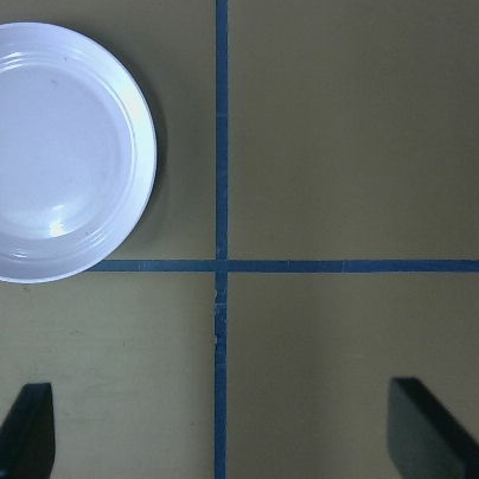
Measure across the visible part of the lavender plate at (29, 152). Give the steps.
Actual span ~ 20.0 cm
Opposite edges: (27, 23), (27, 282)
Apparent span = 282 - 23 = 259 px
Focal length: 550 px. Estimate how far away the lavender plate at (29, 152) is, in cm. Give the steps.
Depth = focal length * actual span / apparent span = 550 * 20.0 / 259 = 42.5 cm
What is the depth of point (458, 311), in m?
0.443
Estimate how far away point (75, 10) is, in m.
0.442
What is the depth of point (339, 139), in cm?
44.1
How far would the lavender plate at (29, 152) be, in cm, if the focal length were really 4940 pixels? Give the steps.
Depth = focal length * actual span / apparent span = 4940 * 20.0 / 259 = 381.5 cm
